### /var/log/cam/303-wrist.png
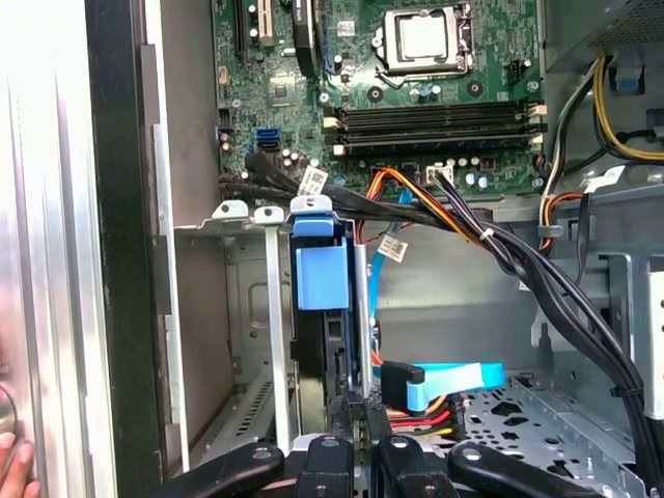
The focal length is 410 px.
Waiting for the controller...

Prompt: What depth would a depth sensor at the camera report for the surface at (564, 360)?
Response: ~303 mm

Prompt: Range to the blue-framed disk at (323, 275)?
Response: ~173 mm

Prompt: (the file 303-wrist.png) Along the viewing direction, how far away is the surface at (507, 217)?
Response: ~317 mm

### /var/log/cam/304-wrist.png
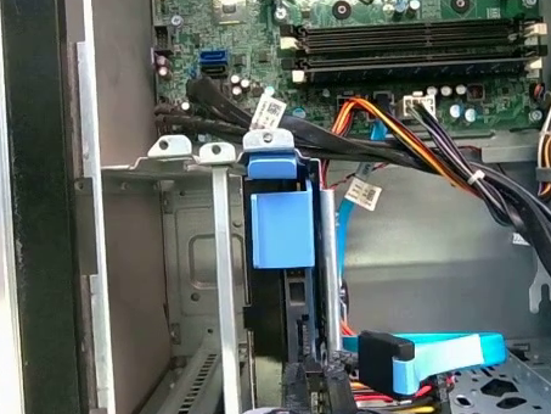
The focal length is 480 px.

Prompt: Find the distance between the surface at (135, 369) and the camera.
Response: ~240 mm

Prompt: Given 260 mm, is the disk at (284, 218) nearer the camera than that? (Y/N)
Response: Y

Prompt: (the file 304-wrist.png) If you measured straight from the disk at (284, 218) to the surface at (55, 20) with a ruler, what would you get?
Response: ~97 mm

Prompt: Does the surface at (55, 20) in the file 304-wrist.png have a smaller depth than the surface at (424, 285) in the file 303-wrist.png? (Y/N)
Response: Y

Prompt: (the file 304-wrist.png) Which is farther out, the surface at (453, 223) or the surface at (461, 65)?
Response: The surface at (453, 223)

